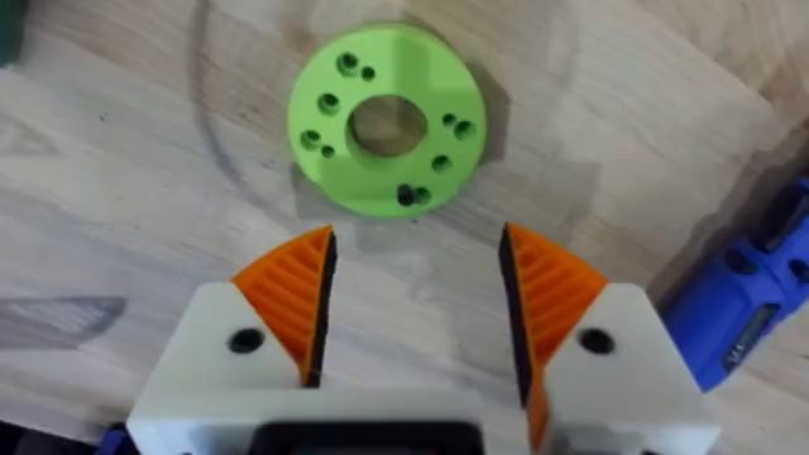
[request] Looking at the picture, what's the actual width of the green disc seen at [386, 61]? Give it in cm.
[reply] Roughly 8.7 cm.
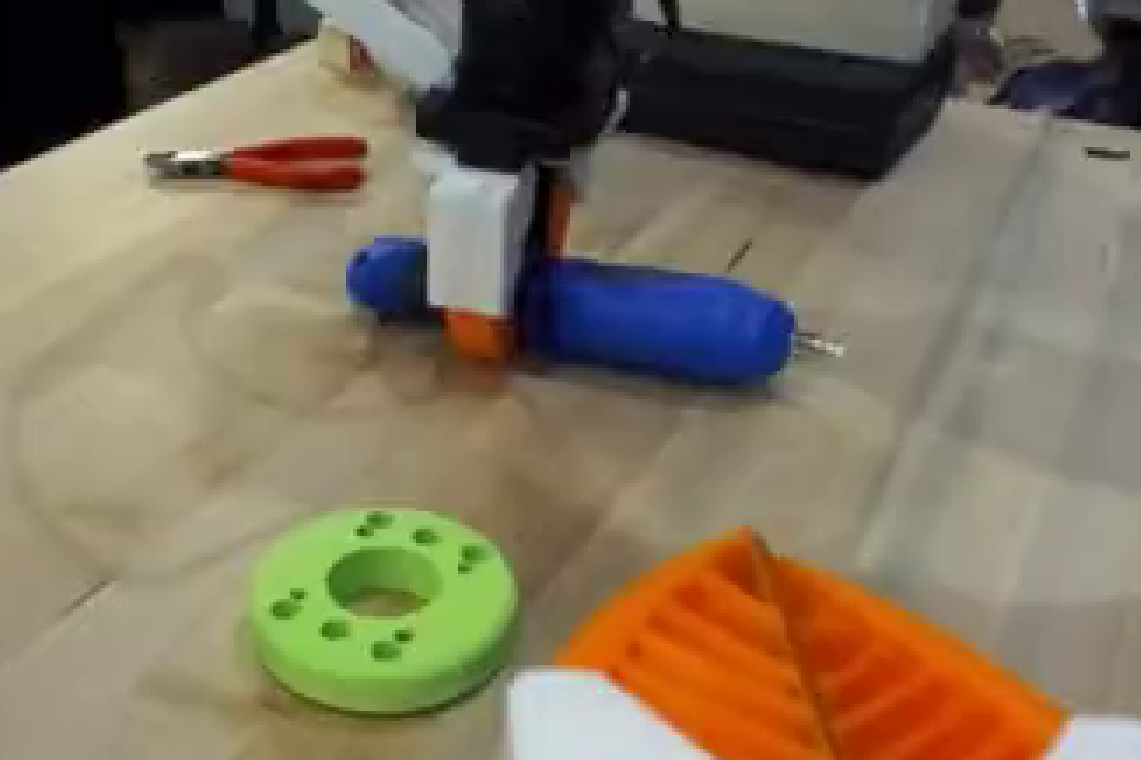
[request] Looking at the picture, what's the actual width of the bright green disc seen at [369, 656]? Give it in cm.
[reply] Roughly 8.6 cm.
